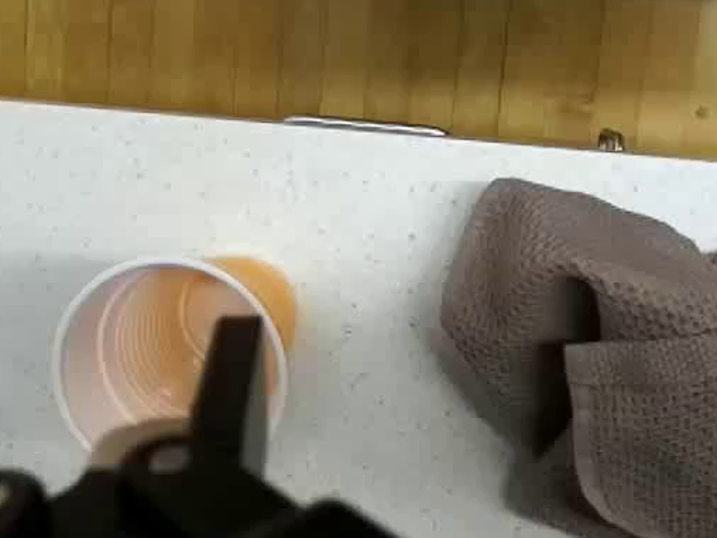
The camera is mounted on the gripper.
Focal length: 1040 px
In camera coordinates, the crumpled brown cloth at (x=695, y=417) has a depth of 0.42 meters.
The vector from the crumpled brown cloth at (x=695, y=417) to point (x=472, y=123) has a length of 0.99 meters.
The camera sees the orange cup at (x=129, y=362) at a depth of 0.45 meters.
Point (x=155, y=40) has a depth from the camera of 1.41 meters.
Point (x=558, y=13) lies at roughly 1.34 meters from the camera.
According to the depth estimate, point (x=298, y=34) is 1.38 meters from the camera.
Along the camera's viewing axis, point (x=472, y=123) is 1.38 meters out.
